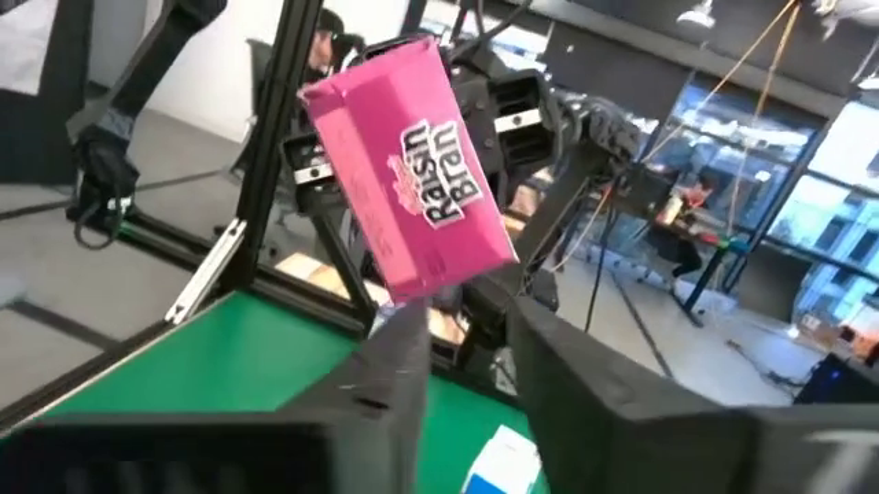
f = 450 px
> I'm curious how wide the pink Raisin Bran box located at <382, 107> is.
Roughly 4.0 cm
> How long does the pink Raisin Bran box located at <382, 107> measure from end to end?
Roughly 6.8 cm
